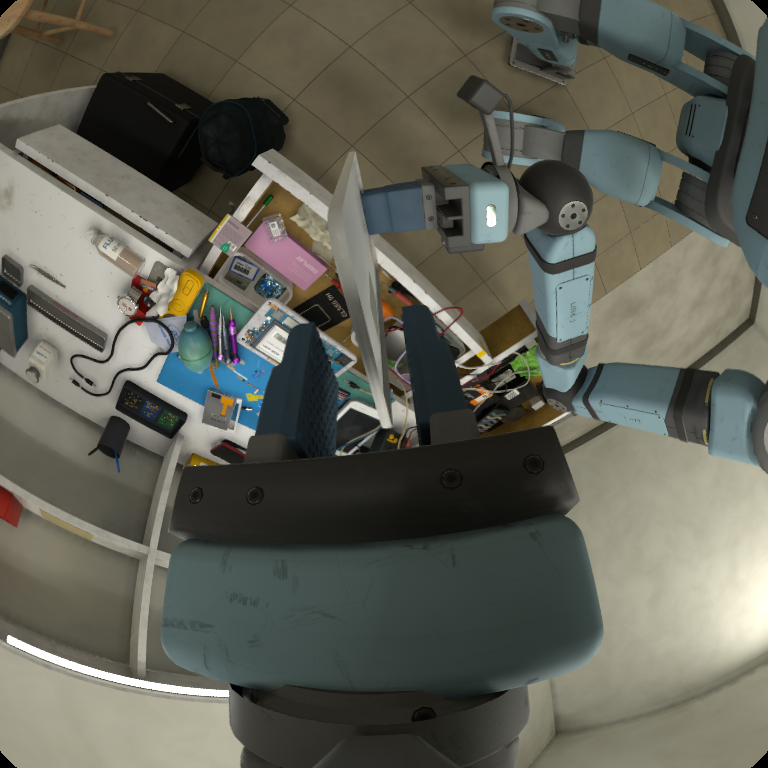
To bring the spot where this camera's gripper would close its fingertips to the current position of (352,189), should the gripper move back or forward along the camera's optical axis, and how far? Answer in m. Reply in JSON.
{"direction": "forward", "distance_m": 0.046}

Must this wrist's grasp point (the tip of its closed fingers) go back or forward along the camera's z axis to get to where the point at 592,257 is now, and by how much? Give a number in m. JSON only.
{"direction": "forward", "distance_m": 0.134}

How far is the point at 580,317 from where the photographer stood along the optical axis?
1.140ft

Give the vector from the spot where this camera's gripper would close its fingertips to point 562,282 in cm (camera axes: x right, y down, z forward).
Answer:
(20.0, -9.6, 16.7)

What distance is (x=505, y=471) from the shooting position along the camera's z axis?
60mm

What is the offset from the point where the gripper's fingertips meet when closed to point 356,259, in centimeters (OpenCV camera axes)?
(-0.6, -4.5, 1.4)

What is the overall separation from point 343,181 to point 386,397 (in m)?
0.12

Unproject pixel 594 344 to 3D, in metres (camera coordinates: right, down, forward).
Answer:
(1.259, -0.236, 1.622)

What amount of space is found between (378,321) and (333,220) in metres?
0.14

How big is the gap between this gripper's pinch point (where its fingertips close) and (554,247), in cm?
24.7

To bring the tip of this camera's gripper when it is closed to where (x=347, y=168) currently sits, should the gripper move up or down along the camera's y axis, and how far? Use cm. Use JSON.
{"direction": "up", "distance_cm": 10.1}

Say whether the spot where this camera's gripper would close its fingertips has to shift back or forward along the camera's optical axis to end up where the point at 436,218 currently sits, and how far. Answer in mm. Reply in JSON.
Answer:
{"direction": "forward", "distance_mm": 117}

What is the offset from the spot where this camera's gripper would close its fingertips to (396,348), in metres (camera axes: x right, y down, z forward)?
(0.030, -0.051, 0.451)

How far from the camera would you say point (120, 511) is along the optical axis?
1.994ft

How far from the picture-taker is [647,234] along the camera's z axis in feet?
3.52

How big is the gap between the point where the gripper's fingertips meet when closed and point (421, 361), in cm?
4.2

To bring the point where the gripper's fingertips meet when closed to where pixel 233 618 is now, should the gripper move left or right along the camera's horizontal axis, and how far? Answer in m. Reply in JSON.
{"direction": "left", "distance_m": 0.022}

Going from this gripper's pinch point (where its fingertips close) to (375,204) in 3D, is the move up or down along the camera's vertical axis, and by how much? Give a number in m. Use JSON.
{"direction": "up", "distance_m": 0.135}

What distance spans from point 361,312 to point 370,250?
18.4cm

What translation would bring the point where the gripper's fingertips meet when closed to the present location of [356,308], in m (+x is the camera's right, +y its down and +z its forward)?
(-0.002, -0.012, -0.024)
